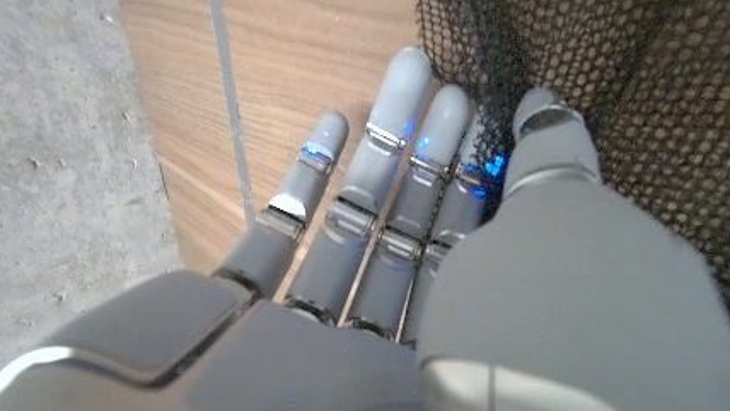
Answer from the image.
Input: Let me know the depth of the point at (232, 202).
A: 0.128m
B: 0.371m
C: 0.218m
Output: B
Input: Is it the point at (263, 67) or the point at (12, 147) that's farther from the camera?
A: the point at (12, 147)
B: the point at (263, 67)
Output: A
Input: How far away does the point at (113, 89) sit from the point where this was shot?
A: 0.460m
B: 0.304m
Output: A
